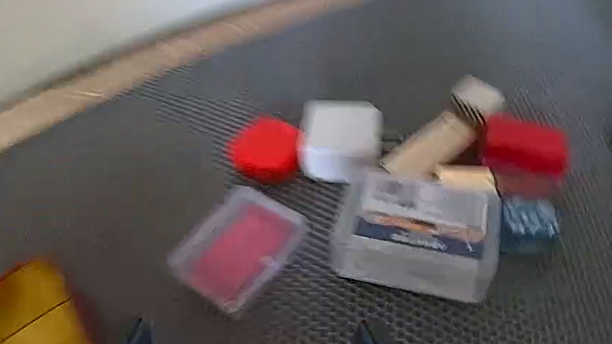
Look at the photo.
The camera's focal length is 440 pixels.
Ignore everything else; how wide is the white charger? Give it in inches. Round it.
2 inches.

